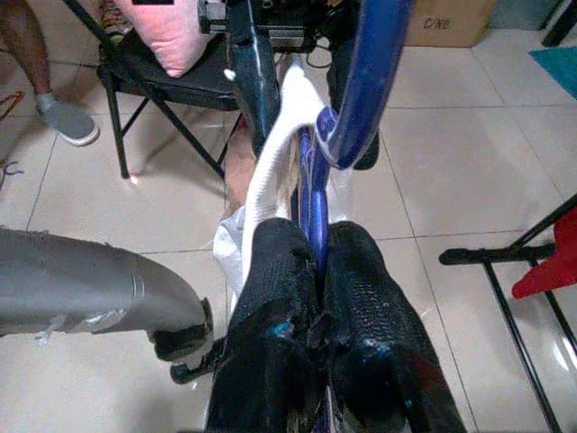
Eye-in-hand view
### Give the 3D distance separating the surface at column 38, row 197 and the surface at column 529, row 409. A rough figure will do.
54 in

### Which is further off, the surface at column 32, row 305 or the surface at column 169, row 344?
the surface at column 169, row 344

### How distant is the surface at column 169, row 344 from the surface at column 271, row 79? A rough figure will do.
19 in

